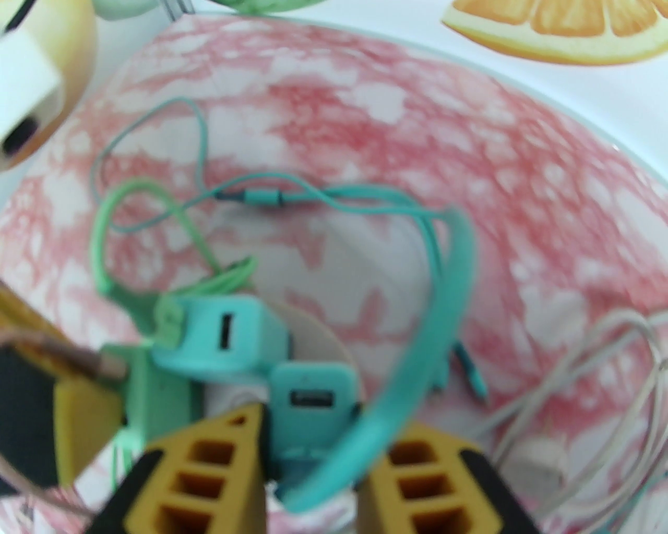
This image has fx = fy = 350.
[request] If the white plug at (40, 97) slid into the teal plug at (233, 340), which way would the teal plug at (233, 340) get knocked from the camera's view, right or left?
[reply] right
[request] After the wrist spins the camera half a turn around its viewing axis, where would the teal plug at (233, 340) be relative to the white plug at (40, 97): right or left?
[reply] left
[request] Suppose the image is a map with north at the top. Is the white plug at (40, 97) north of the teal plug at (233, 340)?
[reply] yes
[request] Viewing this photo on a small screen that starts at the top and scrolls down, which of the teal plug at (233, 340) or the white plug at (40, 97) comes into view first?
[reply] the white plug
